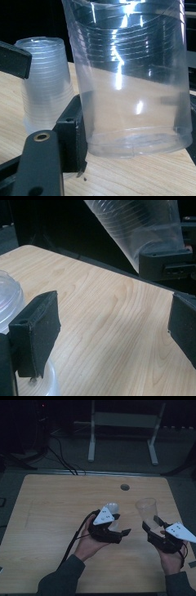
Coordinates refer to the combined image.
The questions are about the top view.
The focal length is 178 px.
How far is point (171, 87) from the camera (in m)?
0.077
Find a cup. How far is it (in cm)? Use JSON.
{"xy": [130, 77], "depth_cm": 7.5}
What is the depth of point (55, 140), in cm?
6.9
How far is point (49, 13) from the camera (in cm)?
141.4
